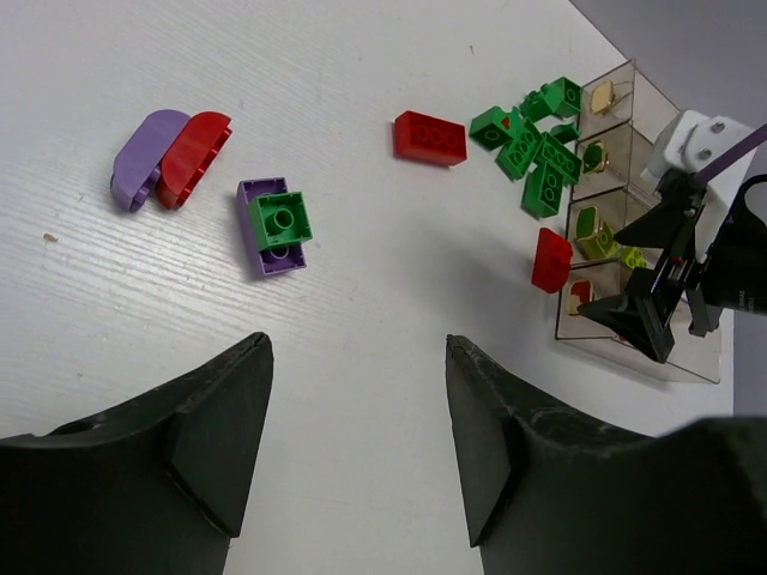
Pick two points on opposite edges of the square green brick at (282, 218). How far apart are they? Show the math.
Physical size ≈ 3.6 cm
Opposite edges: (251, 226), (306, 213)
Size in pixels = √((306 − 251)² + (226 − 213)²) = 57 px
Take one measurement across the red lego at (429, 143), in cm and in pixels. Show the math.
Physical size ≈ 3.7 cm
Opposite edges: (426, 162), (435, 117)
Size in pixels = √((435 − 426)² + (162 − 117)²) = 46 px
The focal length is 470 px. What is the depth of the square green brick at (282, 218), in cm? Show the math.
Depth = focal length × physical size / size in pixels = 470 × 3.6 / 57 = 29.7 cm
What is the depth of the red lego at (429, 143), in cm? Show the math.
Depth = focal length × physical size / size in pixels = 470 × 3.7 / 46 = 37.8 cm
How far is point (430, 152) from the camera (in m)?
0.398
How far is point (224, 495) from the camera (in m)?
0.104
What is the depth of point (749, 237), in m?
0.289
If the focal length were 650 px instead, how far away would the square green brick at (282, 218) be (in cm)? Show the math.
Depth = focal length × physical size / size in pixels = 650 × 3.6 / 57 = 41.1 cm
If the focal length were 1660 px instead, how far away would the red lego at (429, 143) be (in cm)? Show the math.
Depth = focal length × physical size / size in pixels = 1660 × 3.7 / 46 = 133.5 cm
